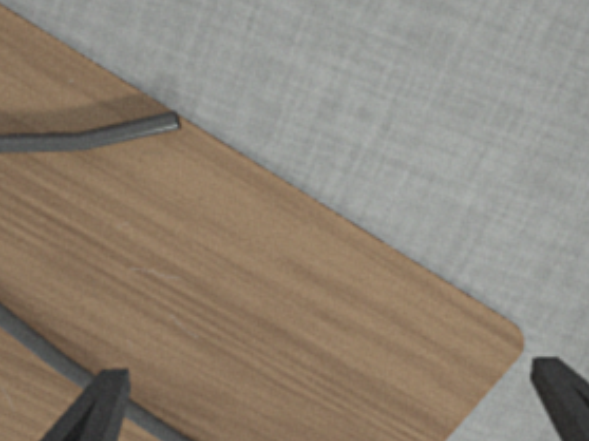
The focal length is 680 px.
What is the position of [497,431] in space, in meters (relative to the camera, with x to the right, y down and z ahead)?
(0.068, 0.071, 0.234)

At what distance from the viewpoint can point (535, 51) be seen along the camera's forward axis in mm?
184

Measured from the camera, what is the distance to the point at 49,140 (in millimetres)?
182

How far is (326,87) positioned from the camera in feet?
0.61

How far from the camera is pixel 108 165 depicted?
0.627 feet

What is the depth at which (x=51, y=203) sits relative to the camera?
195 mm

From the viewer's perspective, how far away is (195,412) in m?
0.23

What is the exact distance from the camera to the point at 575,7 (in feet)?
0.59

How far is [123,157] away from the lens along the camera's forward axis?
190 millimetres

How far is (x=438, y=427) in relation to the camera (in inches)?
9.07

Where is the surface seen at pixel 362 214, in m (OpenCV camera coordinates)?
(0.020, -0.002, 0.201)
